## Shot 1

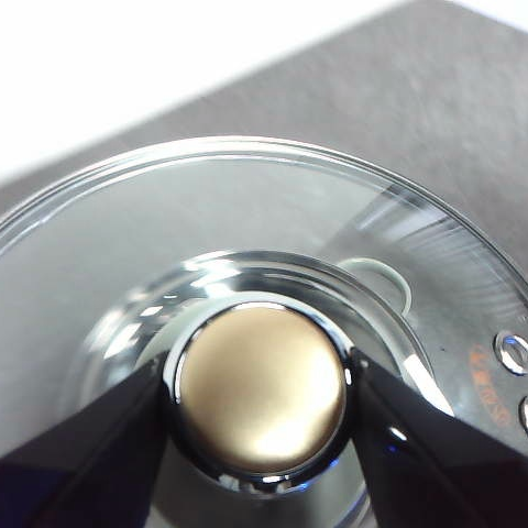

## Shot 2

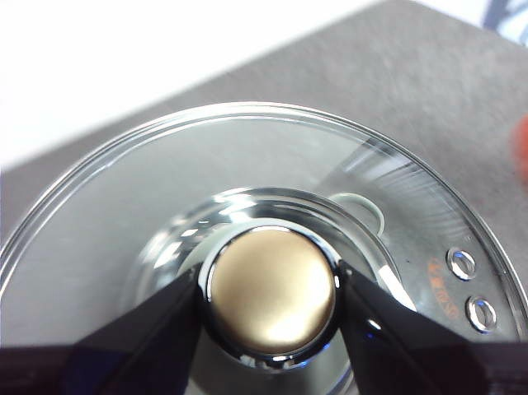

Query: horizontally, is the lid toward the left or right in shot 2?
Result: left
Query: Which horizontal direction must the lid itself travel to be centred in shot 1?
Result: right
